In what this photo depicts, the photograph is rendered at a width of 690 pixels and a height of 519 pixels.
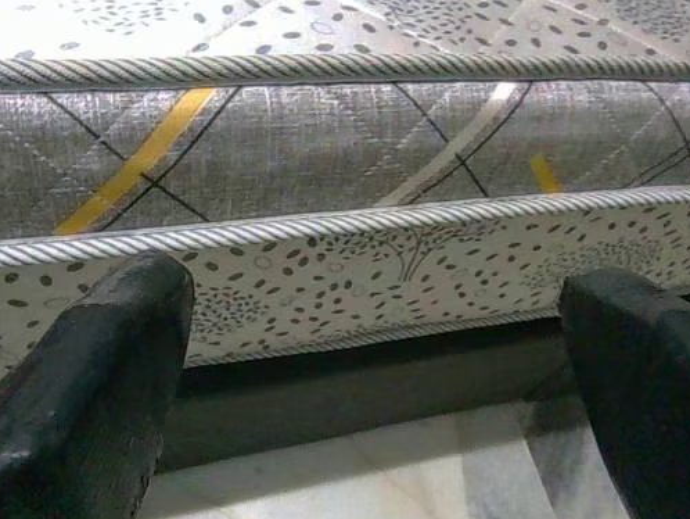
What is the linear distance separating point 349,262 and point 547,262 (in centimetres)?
14.3

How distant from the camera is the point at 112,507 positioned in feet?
0.224

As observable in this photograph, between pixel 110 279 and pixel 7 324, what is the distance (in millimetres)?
227

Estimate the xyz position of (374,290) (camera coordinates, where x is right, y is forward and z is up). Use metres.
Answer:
(0.017, 0.331, -0.018)

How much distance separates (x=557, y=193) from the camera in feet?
1.023

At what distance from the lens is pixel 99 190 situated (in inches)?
8.88

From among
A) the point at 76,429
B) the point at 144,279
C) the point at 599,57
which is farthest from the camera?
the point at 599,57

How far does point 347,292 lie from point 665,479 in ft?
0.840

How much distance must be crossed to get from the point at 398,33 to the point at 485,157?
7.4 centimetres

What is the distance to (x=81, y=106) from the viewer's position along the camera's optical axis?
21.2cm

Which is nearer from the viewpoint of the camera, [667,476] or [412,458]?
[667,476]

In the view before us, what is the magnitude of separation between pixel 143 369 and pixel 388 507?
54.6 centimetres

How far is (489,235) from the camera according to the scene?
315 mm

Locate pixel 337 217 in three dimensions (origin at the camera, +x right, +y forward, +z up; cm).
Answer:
(-0.4, 27.3, 2.0)

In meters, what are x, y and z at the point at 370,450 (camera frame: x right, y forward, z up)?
(0.026, 0.590, -0.199)

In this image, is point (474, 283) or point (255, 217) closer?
point (255, 217)

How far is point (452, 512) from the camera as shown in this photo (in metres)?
0.575

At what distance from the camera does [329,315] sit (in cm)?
34.5

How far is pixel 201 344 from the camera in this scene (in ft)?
1.114

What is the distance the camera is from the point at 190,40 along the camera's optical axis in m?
0.243

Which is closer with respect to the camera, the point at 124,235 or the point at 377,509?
the point at 124,235

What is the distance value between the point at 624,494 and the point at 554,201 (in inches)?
9.84

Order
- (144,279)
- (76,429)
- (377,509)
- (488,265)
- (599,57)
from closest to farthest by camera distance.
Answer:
(76,429), (144,279), (599,57), (488,265), (377,509)
